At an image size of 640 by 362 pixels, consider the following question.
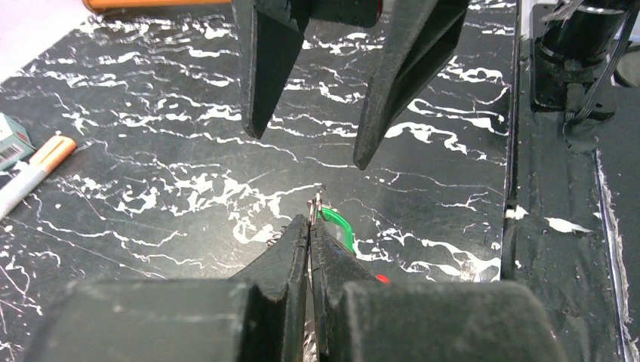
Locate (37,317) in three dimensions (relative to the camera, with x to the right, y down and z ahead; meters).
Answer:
(-0.227, 0.110, 0.265)

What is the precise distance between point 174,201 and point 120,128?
151 millimetres

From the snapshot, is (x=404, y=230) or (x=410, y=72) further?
(x=404, y=230)

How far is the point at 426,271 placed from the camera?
0.247m

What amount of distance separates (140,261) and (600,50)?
494 mm

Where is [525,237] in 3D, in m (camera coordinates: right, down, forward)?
(0.167, 0.042, 0.255)

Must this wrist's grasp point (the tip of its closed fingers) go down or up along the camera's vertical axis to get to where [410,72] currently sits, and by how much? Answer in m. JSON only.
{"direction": "up", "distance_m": 0.069}

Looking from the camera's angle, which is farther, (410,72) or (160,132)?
(160,132)

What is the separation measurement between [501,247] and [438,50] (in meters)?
0.172

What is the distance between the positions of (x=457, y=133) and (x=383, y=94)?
22.9cm

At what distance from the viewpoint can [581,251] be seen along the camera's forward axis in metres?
0.244

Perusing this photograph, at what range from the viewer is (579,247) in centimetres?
24.5

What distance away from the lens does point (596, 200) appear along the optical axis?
0.265m

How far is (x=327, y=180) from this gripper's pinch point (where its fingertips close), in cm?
16.1

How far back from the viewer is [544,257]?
245mm

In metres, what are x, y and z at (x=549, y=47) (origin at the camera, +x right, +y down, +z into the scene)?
(0.258, -0.150, 0.353)

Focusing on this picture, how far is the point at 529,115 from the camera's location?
0.326 meters

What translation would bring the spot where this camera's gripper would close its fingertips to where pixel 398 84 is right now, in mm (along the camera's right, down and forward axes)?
(38, -60, -11)

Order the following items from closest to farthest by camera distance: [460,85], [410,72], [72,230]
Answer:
[410,72] → [72,230] → [460,85]

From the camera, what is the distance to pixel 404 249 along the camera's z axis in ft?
0.851

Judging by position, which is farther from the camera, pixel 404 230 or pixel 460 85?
pixel 460 85

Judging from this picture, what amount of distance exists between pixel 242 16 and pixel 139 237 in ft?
0.791

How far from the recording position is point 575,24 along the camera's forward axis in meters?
0.321

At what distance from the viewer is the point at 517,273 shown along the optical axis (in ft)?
0.789

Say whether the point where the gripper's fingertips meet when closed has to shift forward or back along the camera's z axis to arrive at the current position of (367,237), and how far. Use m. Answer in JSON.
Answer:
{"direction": "forward", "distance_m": 0.120}

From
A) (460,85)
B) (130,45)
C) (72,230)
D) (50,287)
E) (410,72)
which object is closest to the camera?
(410,72)

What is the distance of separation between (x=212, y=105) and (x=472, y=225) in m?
0.311
